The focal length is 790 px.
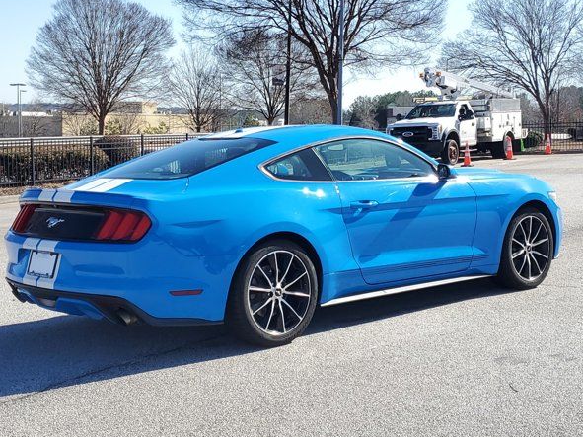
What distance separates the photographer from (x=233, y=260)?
15.9ft

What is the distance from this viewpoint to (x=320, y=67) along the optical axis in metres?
33.9

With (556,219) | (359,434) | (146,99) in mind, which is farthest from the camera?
(146,99)

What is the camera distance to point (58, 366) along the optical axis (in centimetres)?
485

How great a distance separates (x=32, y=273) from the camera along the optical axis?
498 centimetres

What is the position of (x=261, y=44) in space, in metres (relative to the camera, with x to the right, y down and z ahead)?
(-1.23, -7.21, 32.79)

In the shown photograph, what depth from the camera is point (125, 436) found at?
3.72 m

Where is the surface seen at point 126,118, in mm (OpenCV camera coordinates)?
(-12812, -7749, 61309)

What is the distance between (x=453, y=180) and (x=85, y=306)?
3045 millimetres

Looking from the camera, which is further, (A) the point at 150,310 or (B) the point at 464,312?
(B) the point at 464,312

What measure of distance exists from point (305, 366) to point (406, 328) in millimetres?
1109

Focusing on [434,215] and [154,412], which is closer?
[154,412]

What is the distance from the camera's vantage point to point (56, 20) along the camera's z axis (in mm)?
53777

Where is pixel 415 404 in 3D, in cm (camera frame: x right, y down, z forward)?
(64, 97, 411)

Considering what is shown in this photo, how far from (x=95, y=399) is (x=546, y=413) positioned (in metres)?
2.35

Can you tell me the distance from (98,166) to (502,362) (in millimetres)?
18074

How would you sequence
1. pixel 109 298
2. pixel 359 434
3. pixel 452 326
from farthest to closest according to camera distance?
1. pixel 452 326
2. pixel 109 298
3. pixel 359 434

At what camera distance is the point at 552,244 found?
6.93m

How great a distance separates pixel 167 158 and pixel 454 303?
2.58 meters

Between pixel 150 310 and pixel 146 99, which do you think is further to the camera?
pixel 146 99

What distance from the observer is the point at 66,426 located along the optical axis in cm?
386

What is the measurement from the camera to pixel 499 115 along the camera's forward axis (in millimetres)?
30195

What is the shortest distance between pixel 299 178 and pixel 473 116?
76.9 feet
